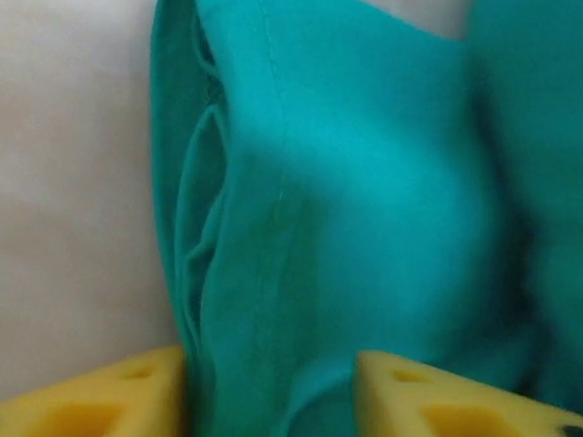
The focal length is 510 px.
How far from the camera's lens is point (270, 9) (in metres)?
0.089

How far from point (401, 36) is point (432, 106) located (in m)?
0.017

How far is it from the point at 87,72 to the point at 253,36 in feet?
0.104

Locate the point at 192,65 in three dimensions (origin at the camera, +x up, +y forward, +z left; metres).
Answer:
(0.029, 0.093, 0.019)

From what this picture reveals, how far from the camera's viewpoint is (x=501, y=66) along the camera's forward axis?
0.115m

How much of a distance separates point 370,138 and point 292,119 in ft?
0.071

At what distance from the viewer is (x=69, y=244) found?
0.090 meters

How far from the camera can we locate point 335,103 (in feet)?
0.315

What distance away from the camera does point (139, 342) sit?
0.319 ft

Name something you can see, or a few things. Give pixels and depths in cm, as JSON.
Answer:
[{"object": "t-shirt", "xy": [303, 199], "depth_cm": 8.7}]

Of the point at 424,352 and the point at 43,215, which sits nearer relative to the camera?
the point at 43,215

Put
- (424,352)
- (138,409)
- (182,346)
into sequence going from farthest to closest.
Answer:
(424,352) → (182,346) → (138,409)

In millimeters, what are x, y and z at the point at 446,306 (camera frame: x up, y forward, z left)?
(-19, 114, -34)

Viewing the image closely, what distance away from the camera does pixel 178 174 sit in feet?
0.308

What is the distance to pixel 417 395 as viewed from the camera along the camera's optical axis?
7.5 centimetres

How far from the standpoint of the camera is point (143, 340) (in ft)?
0.320

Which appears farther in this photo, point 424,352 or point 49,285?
point 424,352

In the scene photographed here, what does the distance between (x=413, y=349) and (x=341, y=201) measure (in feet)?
0.127
